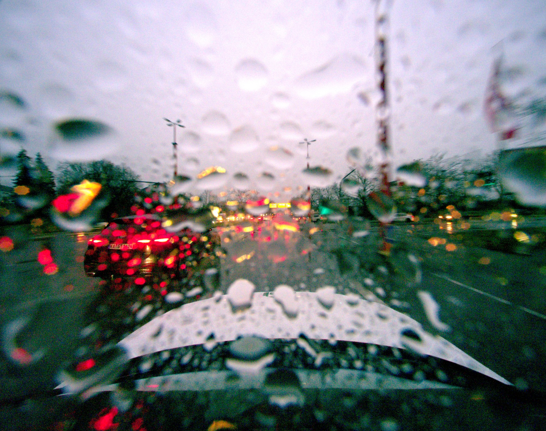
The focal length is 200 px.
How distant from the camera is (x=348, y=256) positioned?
713 cm

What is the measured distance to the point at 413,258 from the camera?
22.8 ft

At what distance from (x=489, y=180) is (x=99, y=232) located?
32.9 ft

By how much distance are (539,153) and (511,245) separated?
223 inches

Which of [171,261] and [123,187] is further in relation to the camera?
[123,187]

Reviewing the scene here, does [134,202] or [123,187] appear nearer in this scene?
[123,187]

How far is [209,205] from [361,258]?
23.1 metres

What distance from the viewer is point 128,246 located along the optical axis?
12.0 ft

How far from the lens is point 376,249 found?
637 cm

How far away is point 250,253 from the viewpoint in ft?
27.1

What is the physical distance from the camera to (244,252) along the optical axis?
28.3ft

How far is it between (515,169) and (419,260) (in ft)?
29.9

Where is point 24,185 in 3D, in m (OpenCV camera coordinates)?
(-63.44, -7.27, 51.47)

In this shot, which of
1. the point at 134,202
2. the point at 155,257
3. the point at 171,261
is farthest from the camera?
the point at 134,202

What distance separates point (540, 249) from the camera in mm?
7376

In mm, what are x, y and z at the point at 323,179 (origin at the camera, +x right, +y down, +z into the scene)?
(6974, -5219, 30862)

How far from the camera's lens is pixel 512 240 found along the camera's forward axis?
928cm

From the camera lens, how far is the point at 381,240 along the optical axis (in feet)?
21.0

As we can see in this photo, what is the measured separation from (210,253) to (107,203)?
49.2 meters

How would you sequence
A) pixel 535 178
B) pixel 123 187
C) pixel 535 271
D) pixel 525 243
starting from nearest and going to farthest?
pixel 535 271, pixel 525 243, pixel 535 178, pixel 123 187

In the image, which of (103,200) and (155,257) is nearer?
(155,257)

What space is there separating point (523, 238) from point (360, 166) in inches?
429

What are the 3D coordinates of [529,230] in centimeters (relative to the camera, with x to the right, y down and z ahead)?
(1648, 106, 1334)
